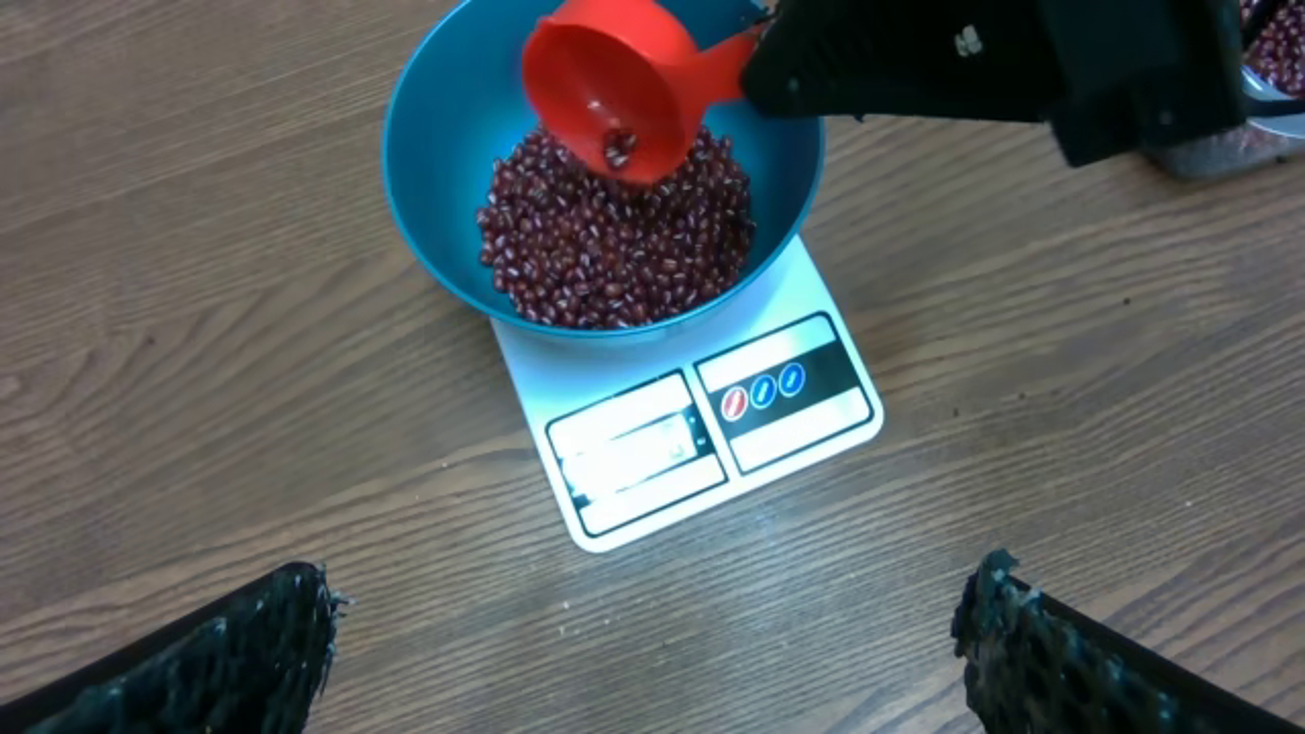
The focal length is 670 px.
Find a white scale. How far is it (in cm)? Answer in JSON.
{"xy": [677, 418], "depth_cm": 30.1}
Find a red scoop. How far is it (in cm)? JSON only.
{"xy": [618, 74], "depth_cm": 21.0}
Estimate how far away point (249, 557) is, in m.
0.31
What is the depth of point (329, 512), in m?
0.31
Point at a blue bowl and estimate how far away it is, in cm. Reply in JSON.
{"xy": [459, 115], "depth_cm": 28.8}
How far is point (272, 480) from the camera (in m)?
0.32
